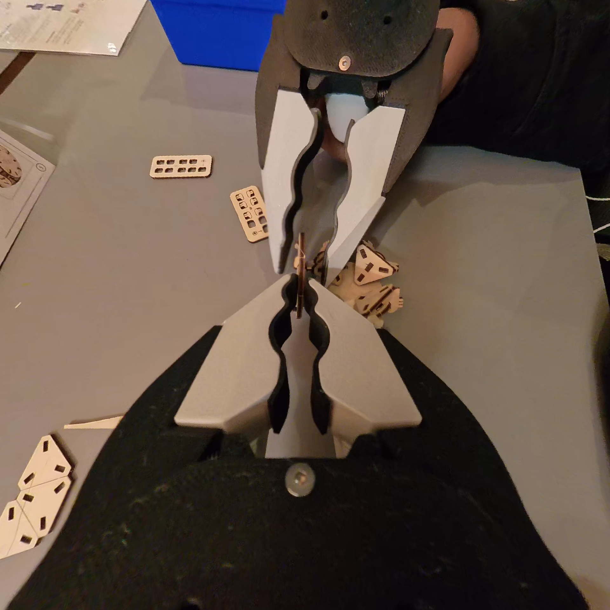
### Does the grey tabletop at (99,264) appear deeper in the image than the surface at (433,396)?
yes

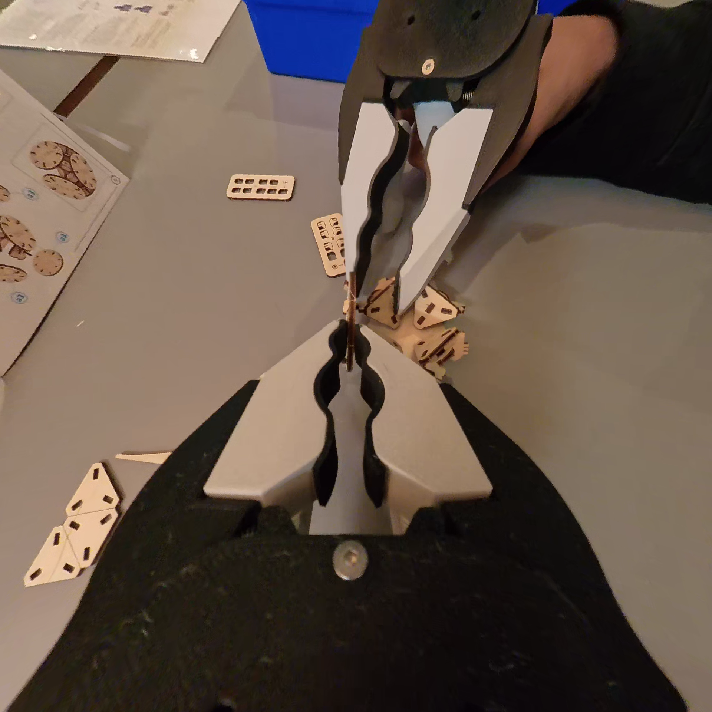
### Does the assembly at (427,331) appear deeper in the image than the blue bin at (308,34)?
no

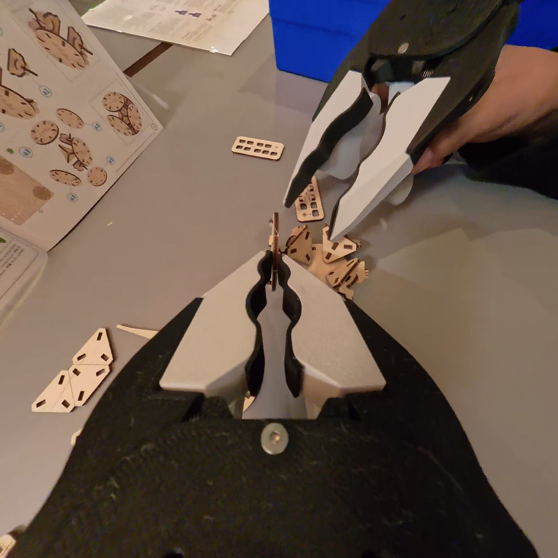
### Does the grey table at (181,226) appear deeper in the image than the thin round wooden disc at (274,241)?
yes

